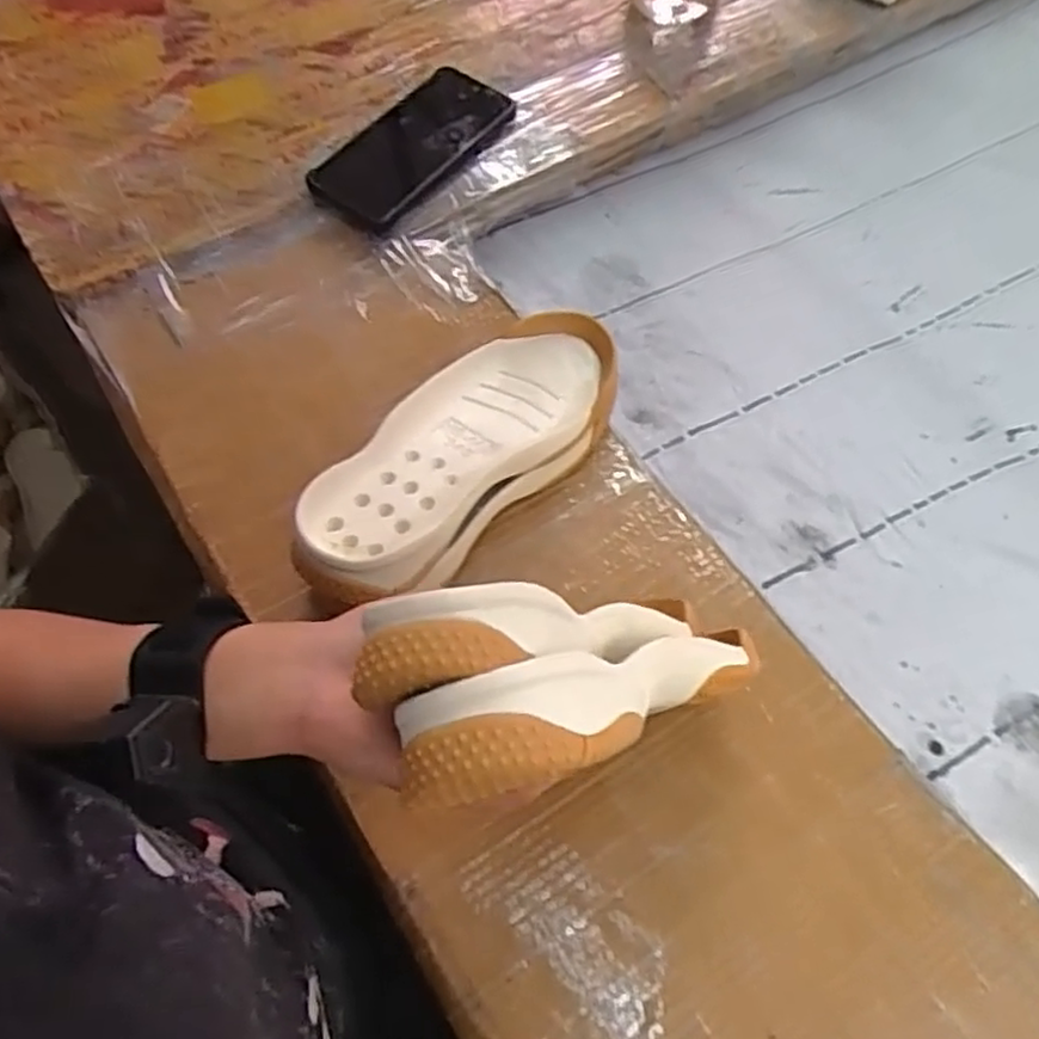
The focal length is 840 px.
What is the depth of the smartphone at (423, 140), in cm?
64.3
